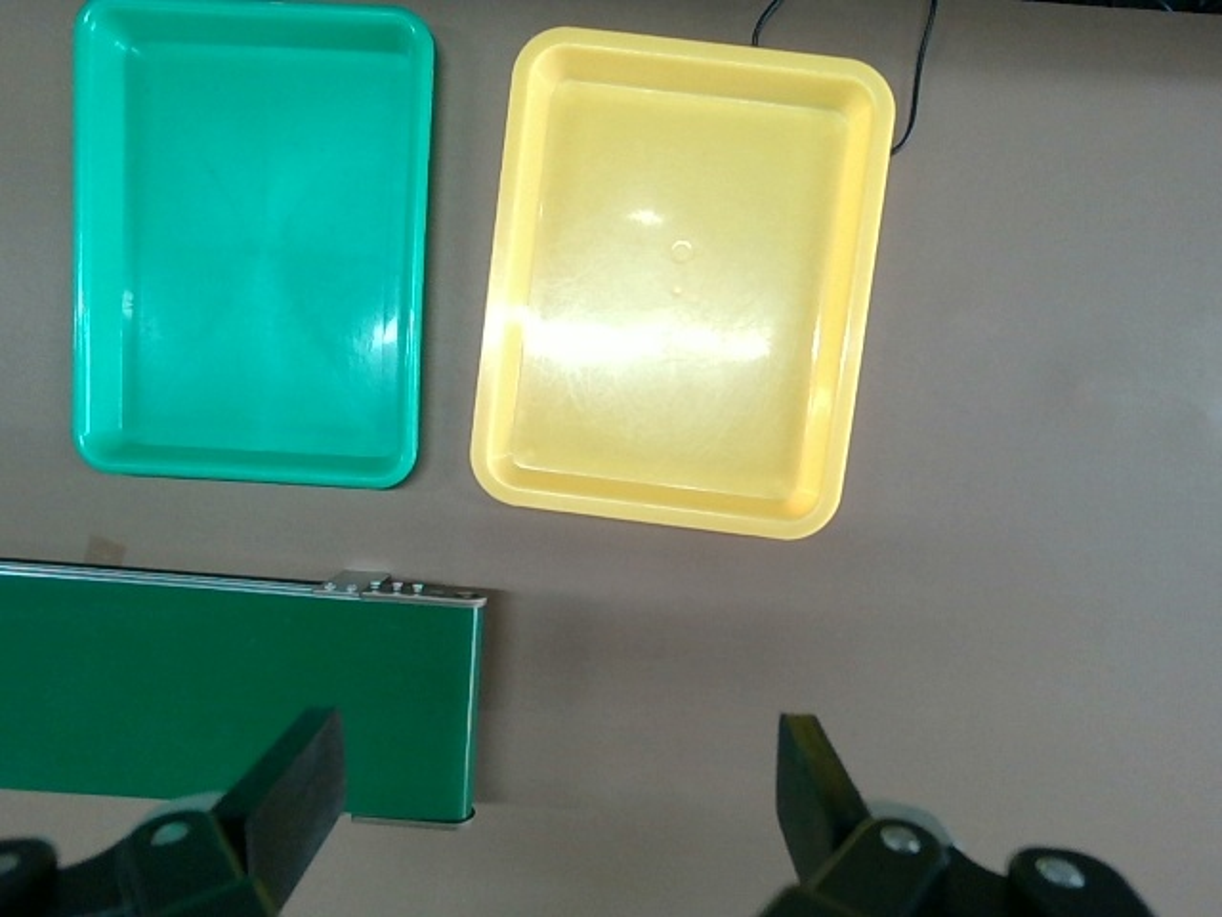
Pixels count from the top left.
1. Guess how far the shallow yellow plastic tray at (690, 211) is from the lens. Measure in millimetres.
About 538 millimetres from the camera.
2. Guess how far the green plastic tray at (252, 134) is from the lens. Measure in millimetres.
About 539 millimetres from the camera.
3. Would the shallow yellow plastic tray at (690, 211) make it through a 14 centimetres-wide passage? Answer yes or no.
No.
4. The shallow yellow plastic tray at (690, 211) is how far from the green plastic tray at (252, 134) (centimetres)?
About 32.7 centimetres.
